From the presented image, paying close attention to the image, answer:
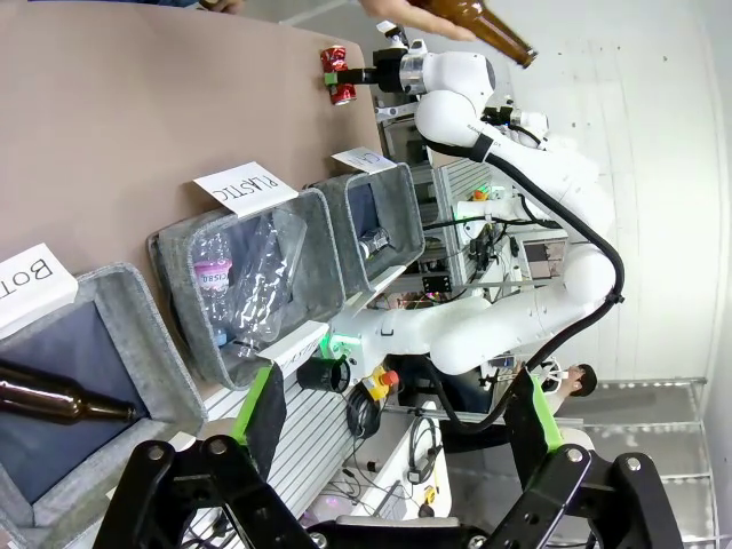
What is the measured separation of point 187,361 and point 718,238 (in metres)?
3.560

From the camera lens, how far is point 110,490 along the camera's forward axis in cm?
35.5

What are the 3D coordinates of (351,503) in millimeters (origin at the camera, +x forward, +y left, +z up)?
(1010, 42, -604)

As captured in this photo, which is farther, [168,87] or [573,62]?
[573,62]

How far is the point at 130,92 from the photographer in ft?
1.503

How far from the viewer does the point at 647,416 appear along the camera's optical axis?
2803 millimetres

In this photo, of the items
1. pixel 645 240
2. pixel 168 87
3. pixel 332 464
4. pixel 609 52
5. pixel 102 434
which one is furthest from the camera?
pixel 645 240

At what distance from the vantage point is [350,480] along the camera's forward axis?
1093 millimetres

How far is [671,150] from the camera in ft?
7.841

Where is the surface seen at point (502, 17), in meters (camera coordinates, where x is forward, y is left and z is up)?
(2.665, -1.058, 2.051)

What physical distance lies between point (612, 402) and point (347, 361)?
3.133m

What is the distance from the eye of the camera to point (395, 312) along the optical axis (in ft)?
3.314

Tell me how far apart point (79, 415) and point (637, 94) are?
11.254ft

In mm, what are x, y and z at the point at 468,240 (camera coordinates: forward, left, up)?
(1961, -489, 192)

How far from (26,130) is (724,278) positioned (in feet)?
12.829

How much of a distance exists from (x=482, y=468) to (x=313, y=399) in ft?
8.316

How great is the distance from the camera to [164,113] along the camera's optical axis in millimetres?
509

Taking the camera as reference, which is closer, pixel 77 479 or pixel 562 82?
pixel 77 479

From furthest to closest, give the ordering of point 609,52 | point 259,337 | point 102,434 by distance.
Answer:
1. point 609,52
2. point 259,337
3. point 102,434

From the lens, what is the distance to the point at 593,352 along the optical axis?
3.299m

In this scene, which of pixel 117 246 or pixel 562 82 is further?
pixel 562 82

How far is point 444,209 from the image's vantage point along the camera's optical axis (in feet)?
6.290

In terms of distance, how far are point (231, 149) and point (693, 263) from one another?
11.264 feet
